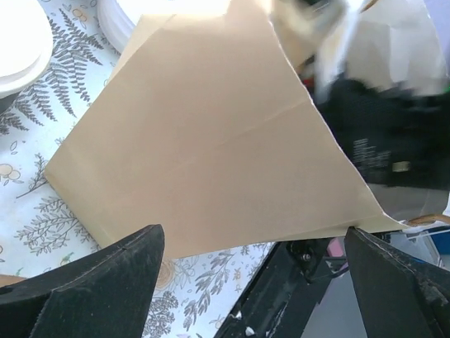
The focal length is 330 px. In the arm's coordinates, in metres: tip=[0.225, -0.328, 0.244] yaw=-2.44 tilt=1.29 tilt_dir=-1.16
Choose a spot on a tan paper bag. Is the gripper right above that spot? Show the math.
Tan paper bag: at (208, 180)
Spot straight below the gripper: (93, 263)
Error right in the image ~ -0.008 m, after correcting for the viewing angle (in raw pixels, the point is right of the landing spot)
Error up in the image ~ 0.032 m
Image right, in the arm's axes = (cos(yaw), sin(yaw)) = (cos(-2.44), sin(-2.44)) = (-0.764, -0.645)
Image up, in the arm's axes = (-sin(yaw), cos(yaw)) = (0.645, -0.764)
Move = error right * image right + error up * image up = -0.008 * (-0.764, -0.645) + 0.032 * (0.645, -0.764) = (0.027, -0.019) m
New position = tip + move = (0.225, -0.328) + (0.027, -0.019) = (0.252, -0.347) m
Distance to move = sqrt(0.027**2 + (-0.019)**2) = 0.033 m
Lined up (within 0.02 m)? 0.033 >= 0.02, so no
